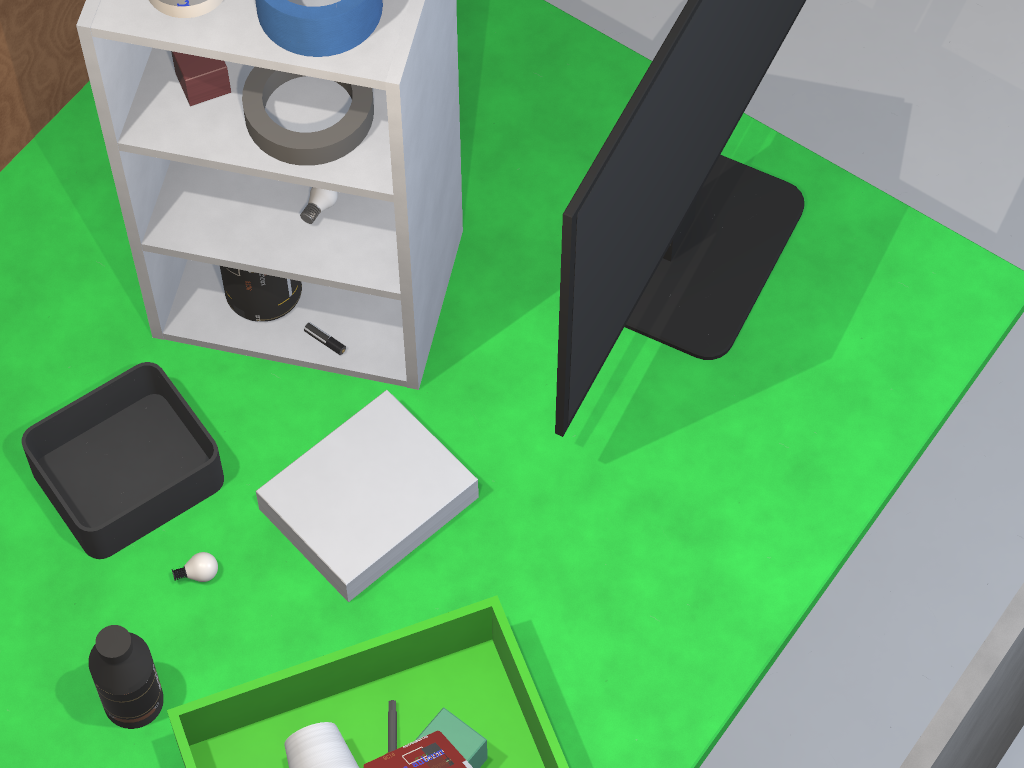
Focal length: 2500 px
- Which is at a greater distance from the camera, the bottle located at (125, 678) or the spot at (561, 155)?
= spot at (561, 155)
- Depth reading at the bulb located at (198, 568), in metres? Leave out the unit.
= 2.24
- the depth at the battery located at (324, 338), in metres? Leave out the unit.
= 2.36
